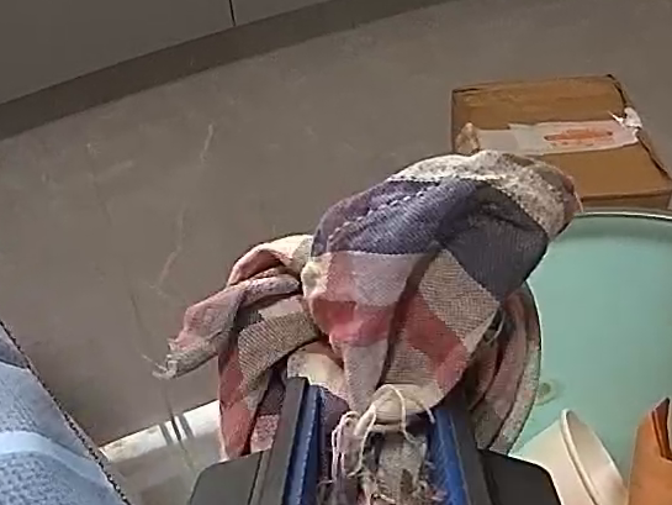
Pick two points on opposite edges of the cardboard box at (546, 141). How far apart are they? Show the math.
True span ~ 21.9 cm
Opposite edges: (451, 141), (649, 141)
Span in the image = 649 - 451 = 198 px
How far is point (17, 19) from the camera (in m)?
1.004
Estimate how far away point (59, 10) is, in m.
1.029
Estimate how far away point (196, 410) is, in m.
0.787
